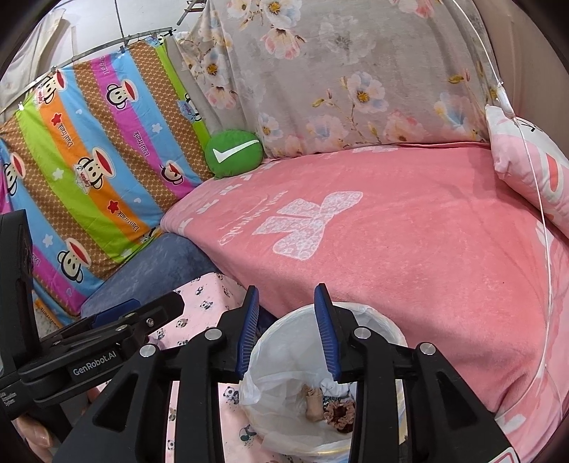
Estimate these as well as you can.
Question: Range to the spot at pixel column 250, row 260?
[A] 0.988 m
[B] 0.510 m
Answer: B

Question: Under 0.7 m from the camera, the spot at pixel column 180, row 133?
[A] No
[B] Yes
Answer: A

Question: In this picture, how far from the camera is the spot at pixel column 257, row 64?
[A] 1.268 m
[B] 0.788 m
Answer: B

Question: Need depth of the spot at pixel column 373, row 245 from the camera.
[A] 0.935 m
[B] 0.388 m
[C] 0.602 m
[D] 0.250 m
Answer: B

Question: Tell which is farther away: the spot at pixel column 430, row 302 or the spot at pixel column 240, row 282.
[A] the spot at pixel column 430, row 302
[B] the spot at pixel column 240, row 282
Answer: B

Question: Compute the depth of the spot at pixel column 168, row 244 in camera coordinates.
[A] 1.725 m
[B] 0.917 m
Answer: B

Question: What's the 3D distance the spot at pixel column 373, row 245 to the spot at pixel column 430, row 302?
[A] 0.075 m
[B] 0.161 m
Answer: B

